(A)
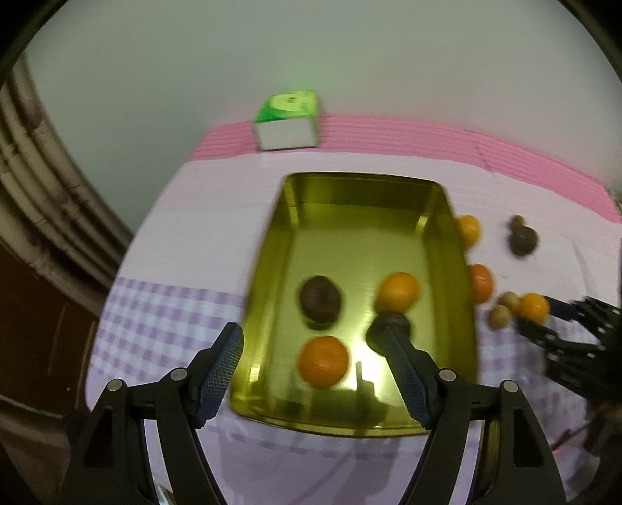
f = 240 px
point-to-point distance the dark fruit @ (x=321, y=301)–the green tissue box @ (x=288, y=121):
0.279 meters
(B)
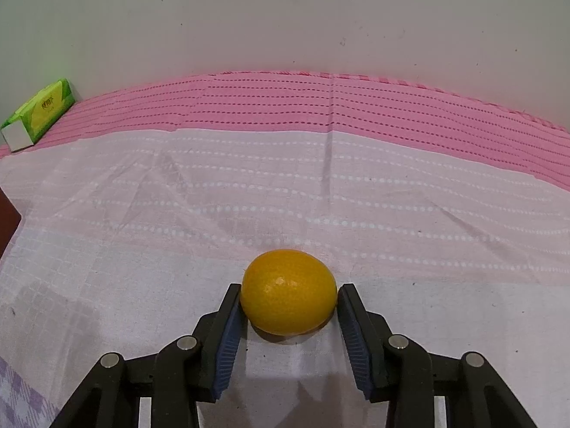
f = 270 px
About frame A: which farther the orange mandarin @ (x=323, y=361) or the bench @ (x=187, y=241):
the bench
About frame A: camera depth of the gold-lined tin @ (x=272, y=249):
0.219 meters
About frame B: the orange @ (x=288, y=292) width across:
0.041 meters
